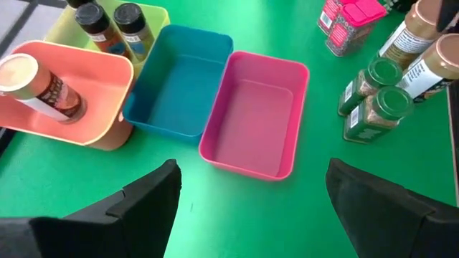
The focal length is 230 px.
Question: With x right, y down, z forward as the camera axes, give the position of the dark-lidded jar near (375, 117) relative to the gripper's fingertips in millimetres.
Answer: (179, -38, 193)

